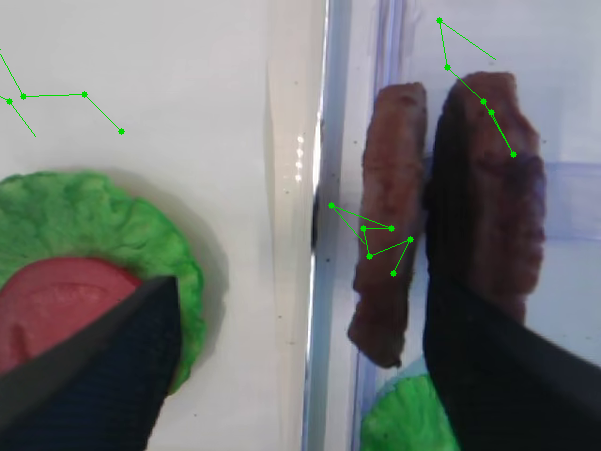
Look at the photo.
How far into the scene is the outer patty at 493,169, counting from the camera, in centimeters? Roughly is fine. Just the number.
11
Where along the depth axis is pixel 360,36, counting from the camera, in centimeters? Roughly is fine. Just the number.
20
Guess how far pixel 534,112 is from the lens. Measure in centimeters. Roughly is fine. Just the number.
19
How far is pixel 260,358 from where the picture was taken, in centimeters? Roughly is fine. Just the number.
22
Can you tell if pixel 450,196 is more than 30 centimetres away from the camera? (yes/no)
No
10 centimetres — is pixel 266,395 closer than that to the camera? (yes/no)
No
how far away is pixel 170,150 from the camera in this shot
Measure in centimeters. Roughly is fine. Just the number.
21
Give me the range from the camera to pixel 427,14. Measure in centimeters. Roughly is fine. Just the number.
19
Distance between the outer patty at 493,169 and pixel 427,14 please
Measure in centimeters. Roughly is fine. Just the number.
11
